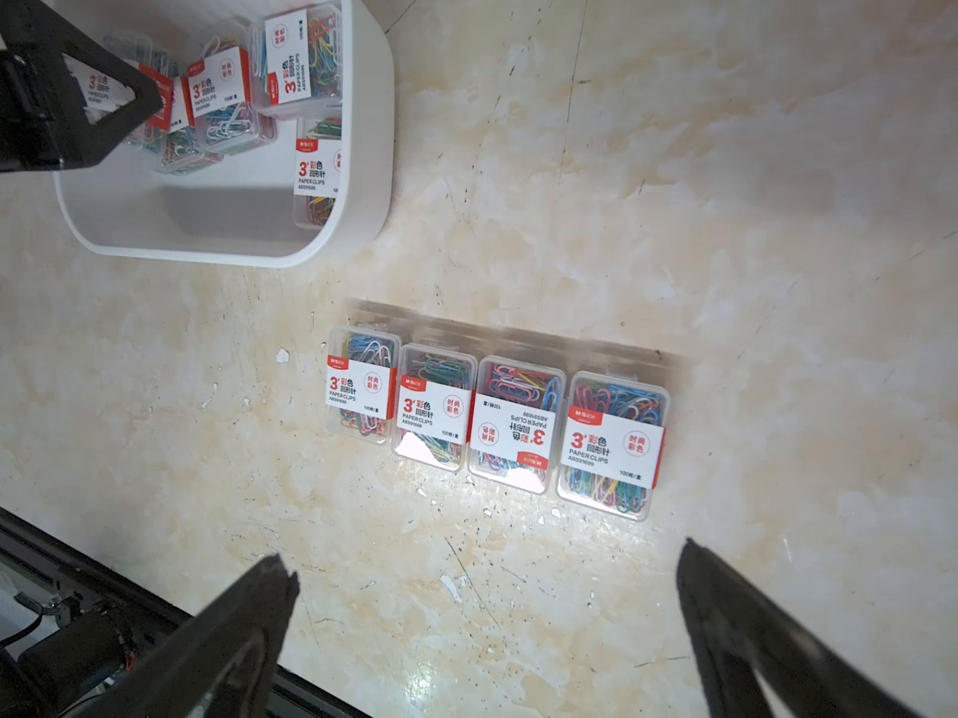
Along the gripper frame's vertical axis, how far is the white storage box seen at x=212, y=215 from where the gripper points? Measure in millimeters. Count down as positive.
-32
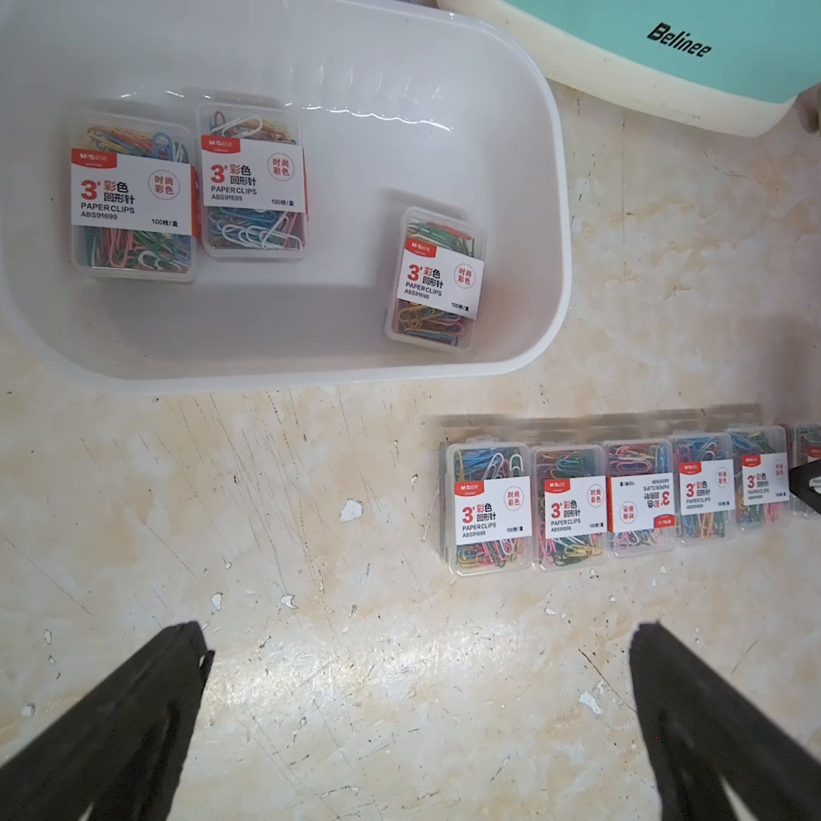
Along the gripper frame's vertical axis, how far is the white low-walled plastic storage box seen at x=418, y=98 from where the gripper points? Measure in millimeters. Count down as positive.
-112
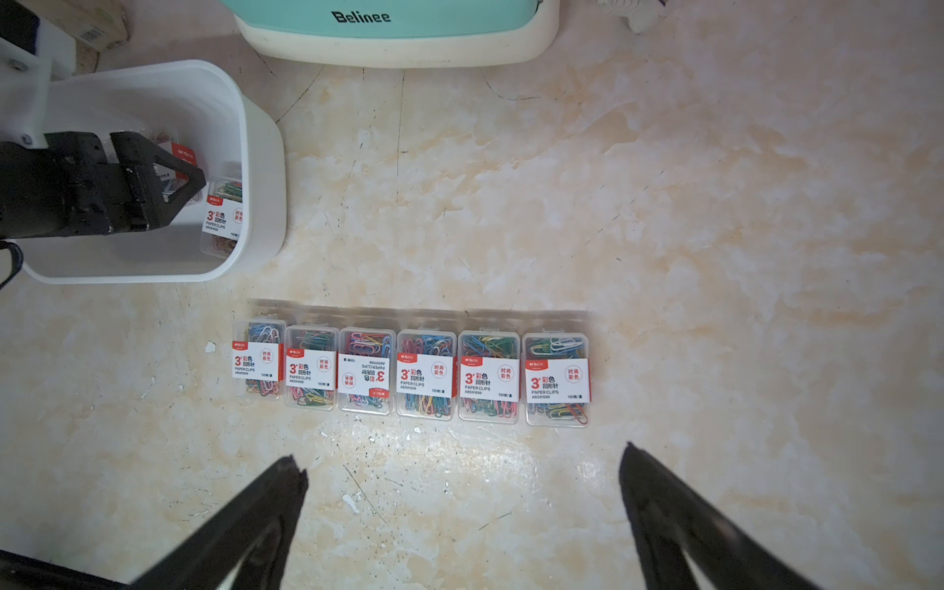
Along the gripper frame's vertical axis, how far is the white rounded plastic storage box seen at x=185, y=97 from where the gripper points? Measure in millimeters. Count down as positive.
-97
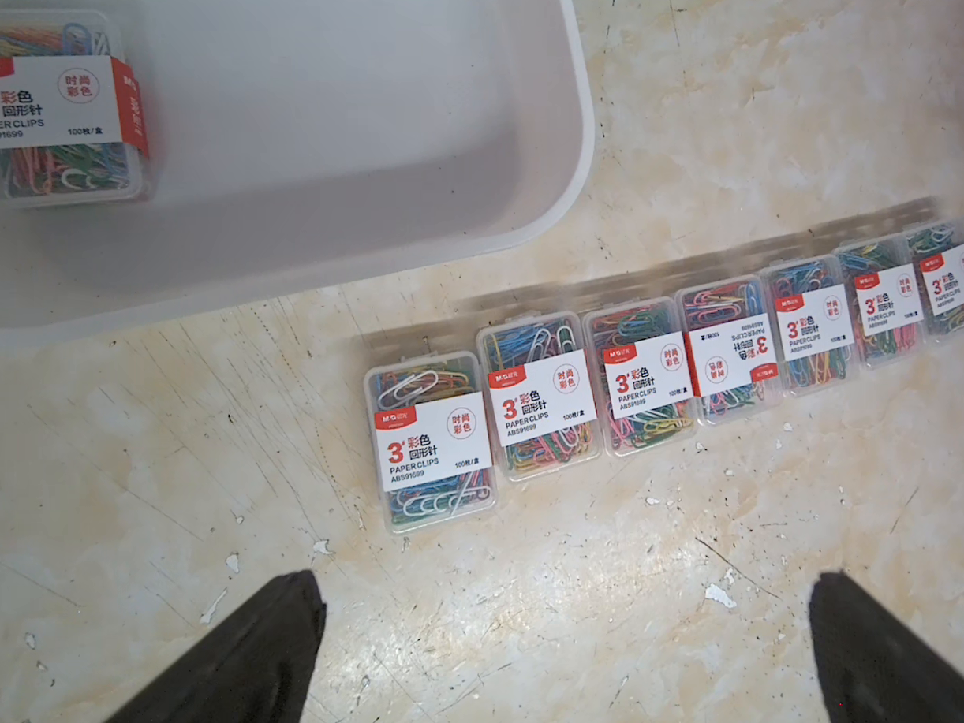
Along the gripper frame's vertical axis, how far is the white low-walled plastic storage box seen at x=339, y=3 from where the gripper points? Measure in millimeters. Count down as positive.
-97
